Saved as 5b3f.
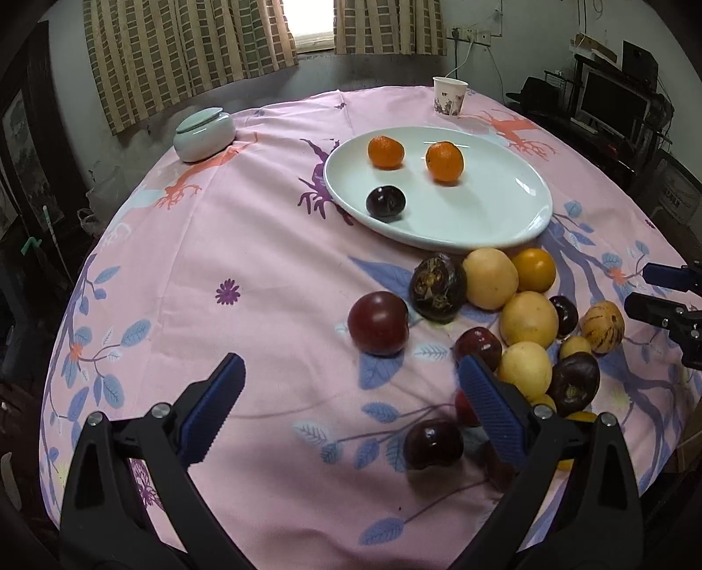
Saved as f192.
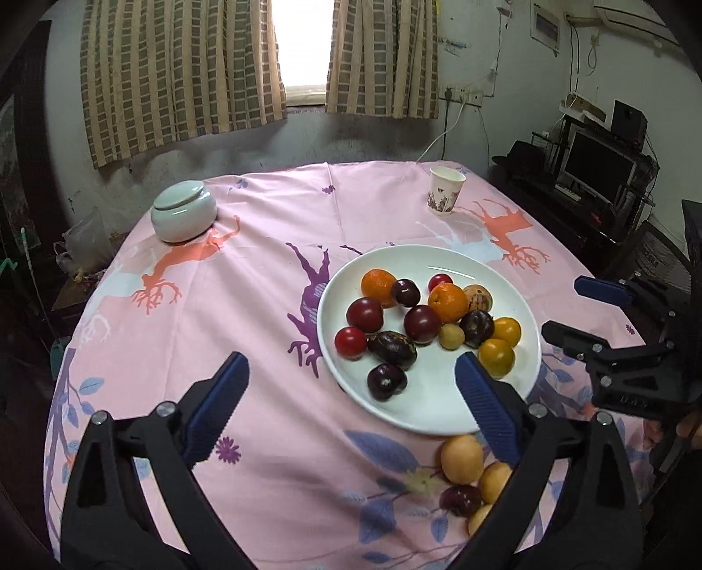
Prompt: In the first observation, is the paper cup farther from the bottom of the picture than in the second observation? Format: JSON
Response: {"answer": "yes"}

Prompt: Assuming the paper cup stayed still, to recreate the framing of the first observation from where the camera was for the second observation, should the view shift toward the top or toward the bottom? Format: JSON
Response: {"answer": "toward the bottom"}

